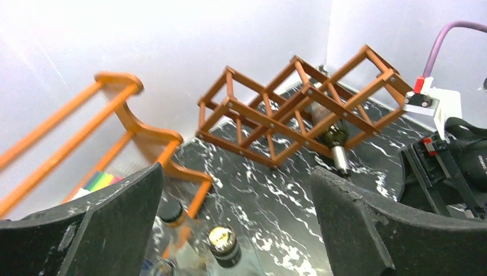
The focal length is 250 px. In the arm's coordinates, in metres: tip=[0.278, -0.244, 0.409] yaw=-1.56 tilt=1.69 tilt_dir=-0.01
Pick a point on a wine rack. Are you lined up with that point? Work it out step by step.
Wine rack: pixel (309, 89)
Going straight down, the gripper lands: below the image
Error right in the image ≈ 0.113 m
Error up in the image ≈ 0.306 m
Image right, in the arm's axes = (cos(yaw), sin(yaw)) = (cos(-1.56), sin(-1.56)) = (0.011, -1.000)
Image up, in the arm's axes = (-sin(yaw), cos(yaw)) = (1.000, 0.011)
Move = error right × image right + error up × image up = 0.113 × (0.011, -1.000) + 0.306 × (1.000, 0.011) = (0.307, -0.110) m
Goal = tip + move = (0.278, -0.244) + (0.307, -0.110) = (0.585, -0.354) m
Length of the move = √(0.307² + (-0.110)²) = 0.326 m
Lined up (within 0.02 m)? 0.326 ≥ 0.02, so no
